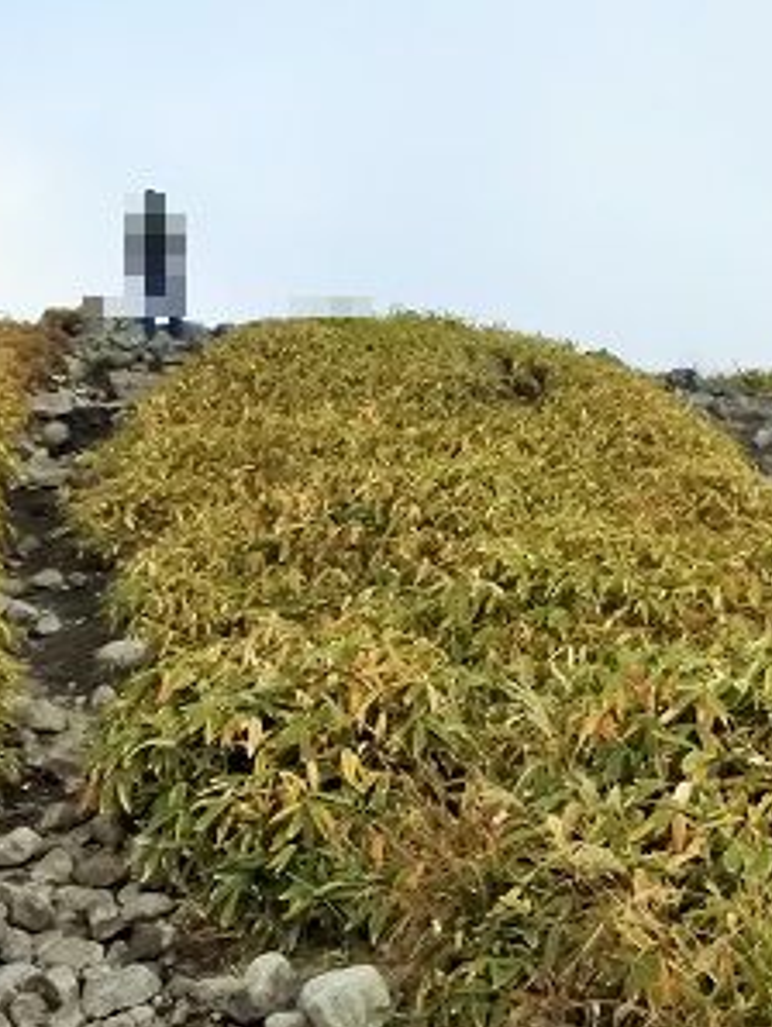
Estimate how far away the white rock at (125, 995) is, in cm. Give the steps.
Opposite edges: (80, 1003), (158, 975)
Actual span ≈ 20.0 cm
Apparent span = sqrt((158 - 80)^2 + (1003 - 975)^2) = 83 px
Focal length ≈ 1820 px
Distance = focal length * actual span / apparent span = 1820 * 20.0 / 83 = 438.6 cm
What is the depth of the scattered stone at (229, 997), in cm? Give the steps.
Opposite edges: (186, 987), (264, 1015)
Actual span ≈ 19.8 cm
Apparent span = sqrt((264 - 186)^2 + (1015 - 987)^2) = 83 px
Distance = focal length * actual span / apparent span = 1820 * 19.8 / 83 = 434.2 cm
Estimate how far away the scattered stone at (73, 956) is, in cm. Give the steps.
Opposite edges: (35, 948), (103, 958)
Actual span ≈ 17.6 cm
Apparent span = sqrt((103 - 35)^2 + (958 - 948)^2) = 69 px
Distance = focal length * actual span / apparent span = 1820 * 17.6 / 69 = 464.2 cm
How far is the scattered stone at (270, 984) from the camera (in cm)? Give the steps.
Opposite edges: (260, 954), (282, 1010)
Actual span ≈ 14.1 cm
Apparent span = sqrt((282 - 260)^2 + (1010 - 954)^2) = 60 px
Distance = focal length * actual span / apparent span = 1820 * 14.1 / 60 = 427.7 cm
